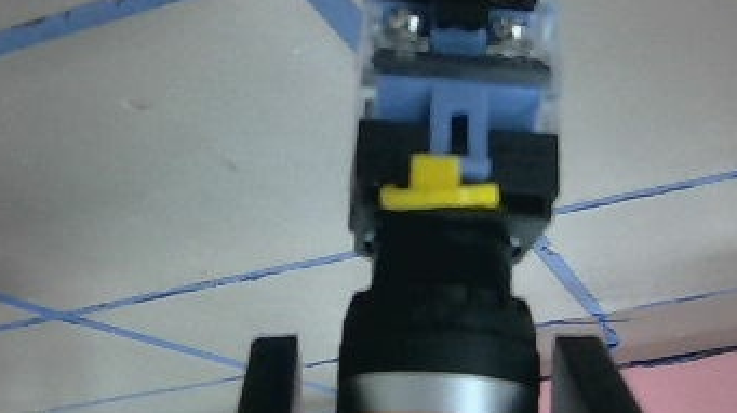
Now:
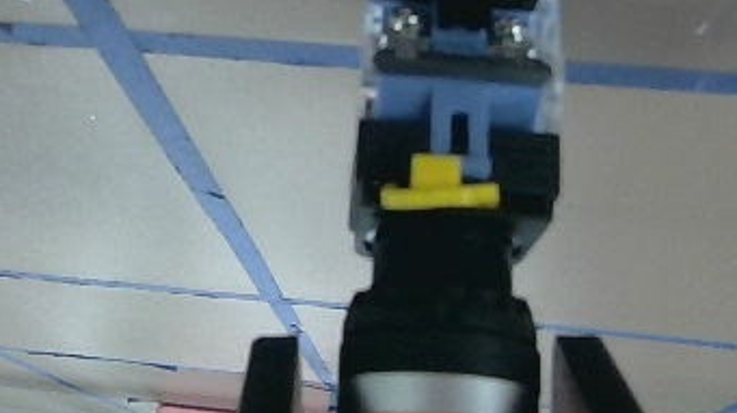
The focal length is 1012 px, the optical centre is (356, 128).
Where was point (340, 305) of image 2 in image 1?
[580, 204]
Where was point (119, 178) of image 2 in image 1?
[337, 116]
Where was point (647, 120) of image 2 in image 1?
out of view
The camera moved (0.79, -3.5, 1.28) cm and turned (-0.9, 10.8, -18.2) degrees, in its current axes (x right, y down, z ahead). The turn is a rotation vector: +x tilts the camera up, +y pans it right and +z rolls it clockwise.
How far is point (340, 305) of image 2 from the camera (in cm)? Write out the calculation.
Match in image 1: (580, 204)
Lens distortion: small
With the camera's turn undone = (580, 204) rotated by (0.9, -10.8, 18.2) degrees = (357, 222)
Disparity in y = 222 - 305 = -83 px
Pixels from centre = 222 - 128 = 94 px
Depth = (focal length * move down - pixels from centre * move ahead) / disparity = (1012 * (-3.5) - 94 * 1.28) / (-83) = (-3542 - 120.32) / (-83) = -3662.32 / (-83) = 44.1 cm
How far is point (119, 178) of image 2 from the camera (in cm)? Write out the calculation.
Match in image 1: (337, 116)
Lens distortion: small
With the camera's turn undone = (337, 116) rotated by (0.9, -10.8, 18.2) degrees = (154, 64)
Disparity in y = 64 - 178 = -114 px
Pixels from centre = 64 - 128 = -64 px
Depth = (focal length * move down - pixels from centre * move ahead) / disparity = (1012 * (-3.5) - (-64) * 1.28) / (-114) = (-3542 - (-81.92)) / (-114) = -3460.08 / (-114) = 30.4 cm
